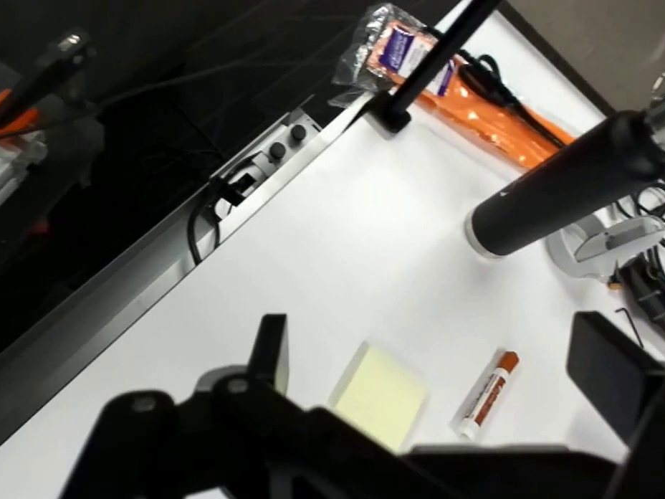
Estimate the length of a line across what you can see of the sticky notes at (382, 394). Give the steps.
Real span: about 8.9 cm
Endpoints: (345, 371), (420, 419)
Span in pixels = sqrt((420 - 345)^2 + (419 - 371)^2) = 89 px
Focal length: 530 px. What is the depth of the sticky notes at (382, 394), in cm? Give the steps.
Depth = focal length * real span / span in pixels = 530 * 8.9 / 89 = 53.0 cm
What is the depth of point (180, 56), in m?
1.412
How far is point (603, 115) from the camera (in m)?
0.793
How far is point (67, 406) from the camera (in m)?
0.424
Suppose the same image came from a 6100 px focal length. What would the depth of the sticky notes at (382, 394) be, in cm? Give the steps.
Depth = focal length * real span / span in pixels = 6100 * 8.9 / 89 = 610.0 cm
